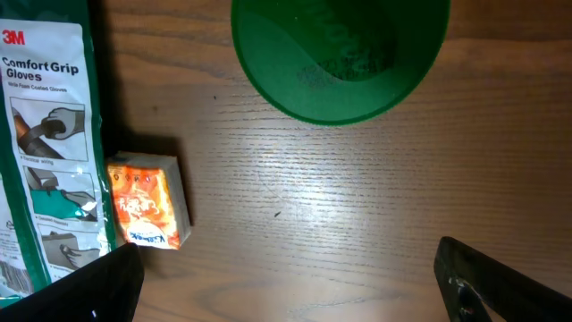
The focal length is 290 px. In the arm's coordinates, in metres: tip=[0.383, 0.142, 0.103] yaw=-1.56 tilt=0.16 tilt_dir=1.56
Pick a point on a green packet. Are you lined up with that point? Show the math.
Green packet: at (56, 215)
Where the gripper would land: (311, 142)
Offset right in the picture: about -0.182 m
Offset up in the picture: about -0.053 m
Picture right, in the arm's axes = (cos(yaw), sin(yaw)) = (cos(-1.56), sin(-1.56)) = (0.011, -1.000)
Picture up, in the arm's axes = (-sin(yaw), cos(yaw)) = (1.000, 0.011)
Move = offset right * picture right + offset up * picture up = -0.182 * (0.011, -1.000) + (-0.053) * (1.000, 0.011) = (-0.055, 0.181) m
Goal = tip + move = (0.383, 0.142) + (-0.055, 0.181) = (0.328, 0.323) m
Distance to move = sqrt((-0.055)^2 + 0.181^2) = 0.189 m
Lined up (within 0.02 m)? 0.189 >= 0.02, so no
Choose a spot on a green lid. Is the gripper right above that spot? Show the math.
Green lid: at (336, 55)
Where the gripper would land: (311, 142)
Offset right in the picture: about 0.013 m
Offset up in the picture: about 0.064 m
Picture right, in the arm's axes = (cos(yaw), sin(yaw)) = (cos(-1.56), sin(-1.56)) = (0.011, -1.000)
Picture up, in the arm's axes = (-sin(yaw), cos(yaw)) = (1.000, 0.011)
Move = offset right * picture right + offset up * picture up = 0.013 * (0.011, -1.000) + 0.064 * (1.000, 0.011) = (0.064, -0.012) m
Goal = tip + move = (0.383, 0.142) + (0.064, -0.012) = (0.447, 0.130) m
Distance to move = sqrt(0.064^2 + (-0.012)^2) = 0.065 m
Lined up (within 0.02 m)? 0.065 >= 0.02, so no
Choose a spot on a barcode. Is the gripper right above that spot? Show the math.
Barcode: at (16, 276)
Where the gripper would land: (311, 142)
Offset right in the picture: about -0.249 m
Offset up in the picture: about -0.126 m
Picture right, in the arm's axes = (cos(yaw), sin(yaw)) = (cos(-1.56), sin(-1.56)) = (0.011, -1.000)
Picture up, in the arm's axes = (-sin(yaw), cos(yaw)) = (1.000, 0.011)
Move = offset right * picture right + offset up * picture up = -0.249 * (0.011, -1.000) + (-0.126) * (1.000, 0.011) = (-0.129, 0.248) m
Goal = tip + move = (0.383, 0.142) + (-0.129, 0.248) = (0.254, 0.390) m
Distance to move = sqrt((-0.129)^2 + 0.248^2) = 0.280 m
Lined up (within 0.02 m)? 0.280 >= 0.02, so no
